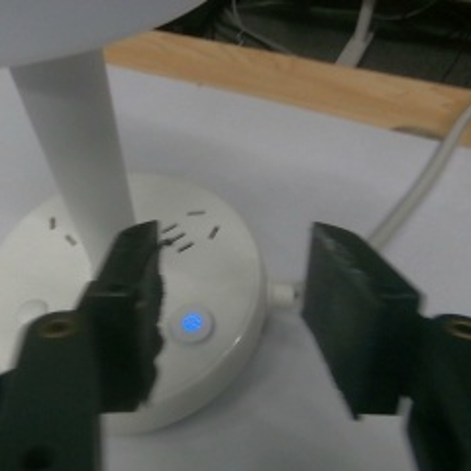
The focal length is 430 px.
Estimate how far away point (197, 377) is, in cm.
14.7
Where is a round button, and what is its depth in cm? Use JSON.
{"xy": [191, 324], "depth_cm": 15.7}
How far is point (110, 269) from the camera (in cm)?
8.2
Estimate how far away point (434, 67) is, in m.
1.443
